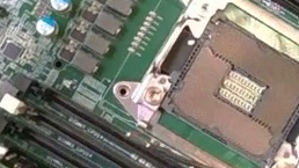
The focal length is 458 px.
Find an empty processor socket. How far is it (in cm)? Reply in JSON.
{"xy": [242, 87], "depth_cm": 21.6}
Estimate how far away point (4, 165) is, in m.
0.208
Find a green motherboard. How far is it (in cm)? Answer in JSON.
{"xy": [52, 48], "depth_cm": 21.2}
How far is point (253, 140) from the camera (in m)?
0.214
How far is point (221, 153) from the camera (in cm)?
21.5
